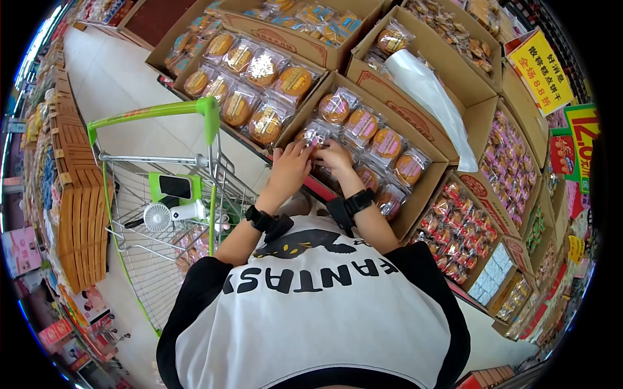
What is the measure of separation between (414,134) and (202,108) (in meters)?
0.501

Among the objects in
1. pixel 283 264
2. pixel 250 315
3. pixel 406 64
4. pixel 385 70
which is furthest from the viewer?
pixel 385 70

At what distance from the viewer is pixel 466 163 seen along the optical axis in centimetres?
26.1

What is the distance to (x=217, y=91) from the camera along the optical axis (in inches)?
18.46

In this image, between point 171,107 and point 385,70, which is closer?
point 171,107

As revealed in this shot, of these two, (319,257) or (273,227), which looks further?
(273,227)

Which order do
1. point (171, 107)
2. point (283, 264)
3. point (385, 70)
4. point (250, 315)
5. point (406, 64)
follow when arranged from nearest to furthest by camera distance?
point (250, 315) → point (283, 264) → point (171, 107) → point (406, 64) → point (385, 70)

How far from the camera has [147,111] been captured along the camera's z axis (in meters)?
0.333

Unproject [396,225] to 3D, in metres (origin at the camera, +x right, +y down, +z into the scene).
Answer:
(0.262, 0.113, 0.498)

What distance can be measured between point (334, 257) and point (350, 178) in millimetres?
194

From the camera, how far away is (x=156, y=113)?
1.118 ft

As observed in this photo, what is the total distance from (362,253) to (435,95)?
1.112ft

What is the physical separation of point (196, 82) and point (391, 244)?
25.50 inches

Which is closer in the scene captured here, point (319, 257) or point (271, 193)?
point (319, 257)

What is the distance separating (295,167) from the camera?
1.281 ft

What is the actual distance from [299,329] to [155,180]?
68.4 cm

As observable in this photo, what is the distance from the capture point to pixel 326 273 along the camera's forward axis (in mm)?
224

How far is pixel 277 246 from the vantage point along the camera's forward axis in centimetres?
34.1

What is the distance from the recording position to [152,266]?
669 mm

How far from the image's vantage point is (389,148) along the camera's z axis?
0.489m

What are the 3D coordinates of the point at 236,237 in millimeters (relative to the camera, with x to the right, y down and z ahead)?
(-122, 97, 347)

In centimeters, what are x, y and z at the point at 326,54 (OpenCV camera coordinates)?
(5.6, -29.5, 37.7)

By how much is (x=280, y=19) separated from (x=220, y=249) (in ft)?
2.130
